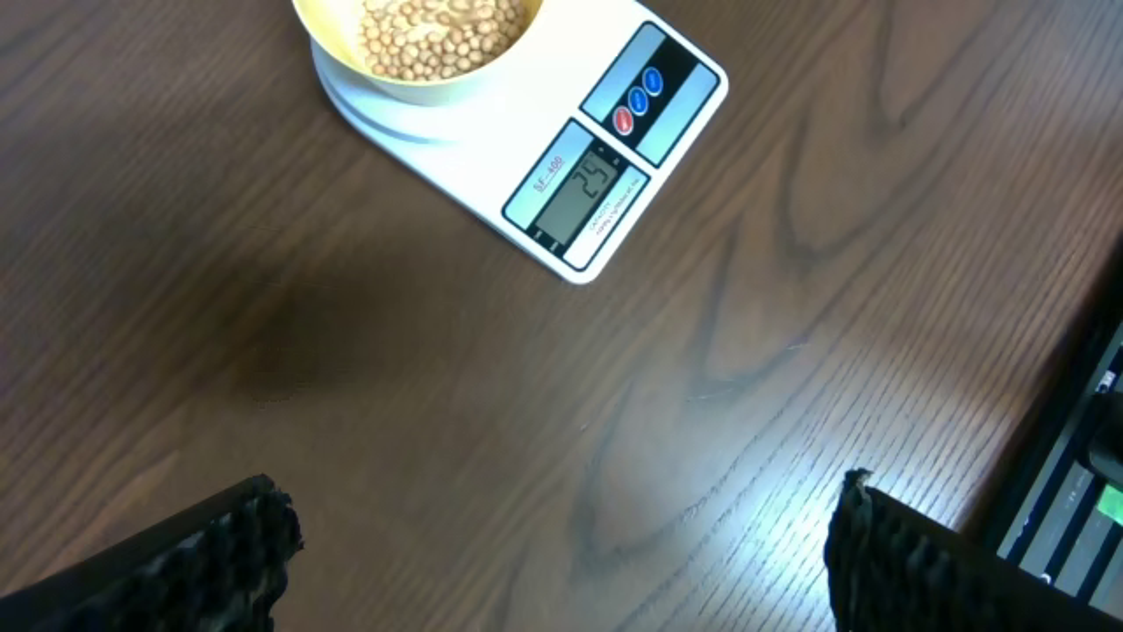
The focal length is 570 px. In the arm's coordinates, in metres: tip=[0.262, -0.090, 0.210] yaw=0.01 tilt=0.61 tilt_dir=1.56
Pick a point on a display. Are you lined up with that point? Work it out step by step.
Display: at (593, 174)
Going straight down, the gripper lands at: (556, 439)
Gap right in the picture: about 0.018 m
Gap up in the picture: about 0.144 m
Picture right, in the arm's axes = (cos(yaw), sin(yaw)) = (cos(0.01), sin(0.01)) = (1.000, 0.010)
Picture up, in the arm's axes = (-sin(yaw), cos(yaw)) = (-0.010, 1.000)
Move = gap right * picture right + gap up * picture up = 0.018 * (1.000, 0.010) + 0.144 * (-0.010, 1.000) = (0.017, 0.144) m
Goal = tip + move = (0.262, -0.090) + (0.017, 0.144) = (0.279, 0.054) m
Length of the move = sqrt(0.017^2 + 0.144^2) = 0.145 m
Lined up (within 0.02 m)? 0.145 >= 0.02, so no
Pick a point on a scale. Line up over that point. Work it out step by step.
Scale: at (555, 150)
Going straight down, the gripper lands at: (556, 439)
Gap right in the picture: about -0.002 m
Gap up in the picture: about 0.155 m
Picture right, in the arm's axes = (cos(yaw), sin(yaw)) = (cos(0.01), sin(0.01)) = (1.000, 0.010)
Picture up, in the arm's axes = (-sin(yaw), cos(yaw)) = (-0.010, 1.000)
Move = gap right * picture right + gap up * picture up = -0.002 * (1.000, 0.010) + 0.155 * (-0.010, 1.000) = (-0.004, 0.155) m
Goal = tip + move = (0.262, -0.090) + (-0.004, 0.155) = (0.258, 0.065) m
Length of the move = sqrt((-0.004)^2 + 0.155^2) = 0.155 m
Lined up to begin with (within 0.02 m)? 0.155 >= 0.02, so no
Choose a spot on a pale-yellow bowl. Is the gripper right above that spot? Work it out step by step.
Pale-yellow bowl: at (453, 88)
Going straight down, the gripper lands at: (556, 439)
Gap right in the picture: about -0.049 m
Gap up in the picture: about 0.161 m
Picture right, in the arm's axes = (cos(yaw), sin(yaw)) = (cos(0.01), sin(0.01)) = (1.000, 0.010)
Picture up, in the arm's axes = (-sin(yaw), cos(yaw)) = (-0.010, 1.000)
Move = gap right * picture right + gap up * picture up = -0.049 * (1.000, 0.010) + 0.161 * (-0.010, 1.000) = (-0.051, 0.161) m
Goal = tip + move = (0.262, -0.090) + (-0.051, 0.161) = (0.211, 0.071) m
Length of the move = sqrt((-0.051)^2 + 0.161^2) = 0.169 m
Lined up (within 0.02 m)? 0.169 >= 0.02, so no
